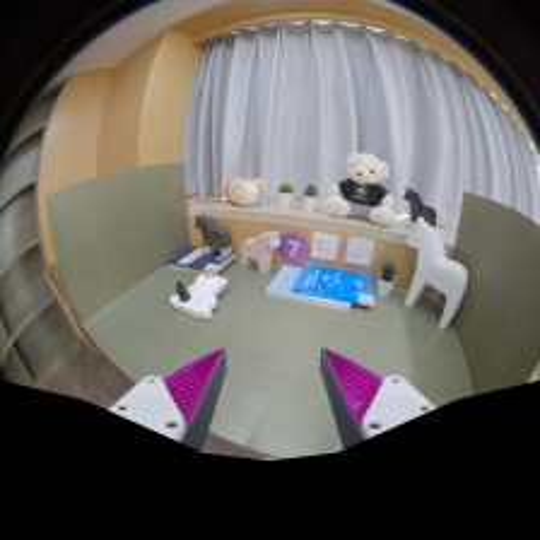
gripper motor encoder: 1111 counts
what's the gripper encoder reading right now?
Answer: 1111 counts
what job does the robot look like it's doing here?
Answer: It looks like it's about to pick up or tidy items on the desk, though the gripper is still empty.
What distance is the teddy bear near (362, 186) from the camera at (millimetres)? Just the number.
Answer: 622
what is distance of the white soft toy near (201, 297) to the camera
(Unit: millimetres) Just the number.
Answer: 524
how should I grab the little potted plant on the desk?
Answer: Grip the pot gently, keep it upright
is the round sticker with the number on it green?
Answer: No, the round numbered sticker is purple.
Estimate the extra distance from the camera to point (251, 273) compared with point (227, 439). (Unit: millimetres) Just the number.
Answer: 485
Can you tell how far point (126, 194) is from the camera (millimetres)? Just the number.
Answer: 514
